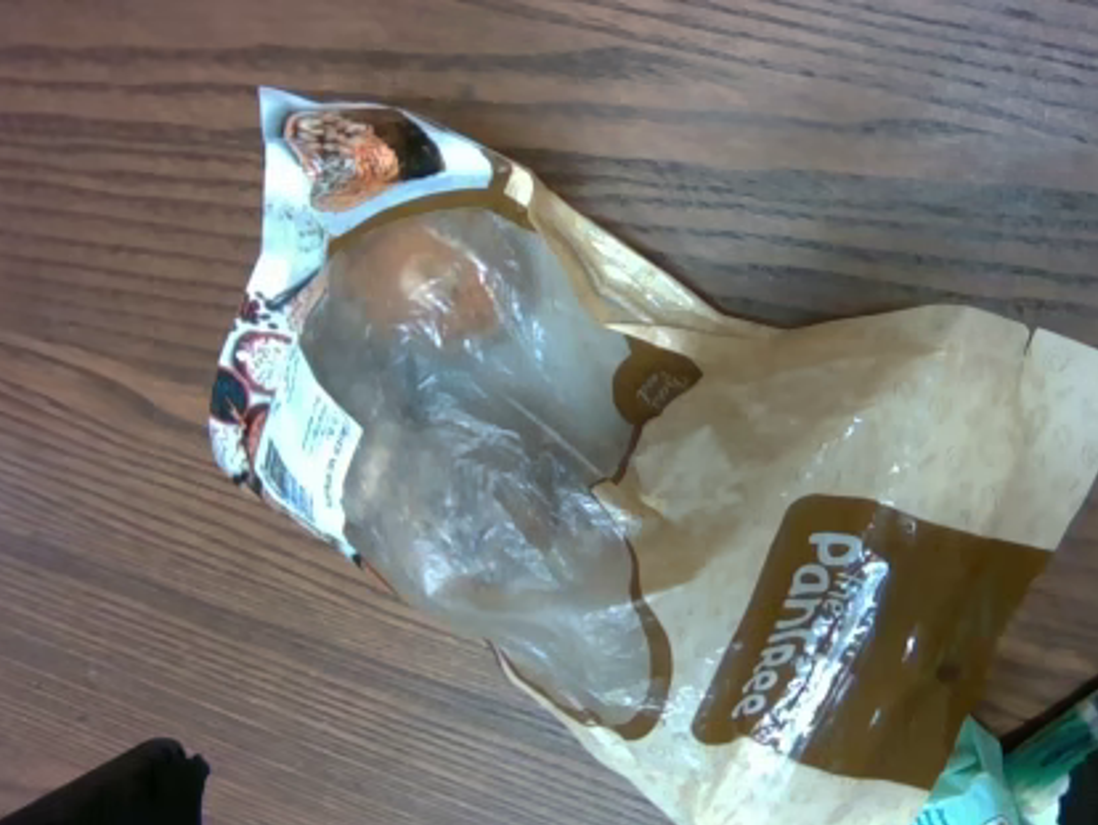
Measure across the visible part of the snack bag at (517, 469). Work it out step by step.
True size ≈ 21.1 cm
Opposite edges: (222, 369), (995, 633)
Size in the image = √((995 − 222)² + (633 − 369)²) = 817 px
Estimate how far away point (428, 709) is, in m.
0.278
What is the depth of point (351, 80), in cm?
22.4
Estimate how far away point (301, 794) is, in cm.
30.1
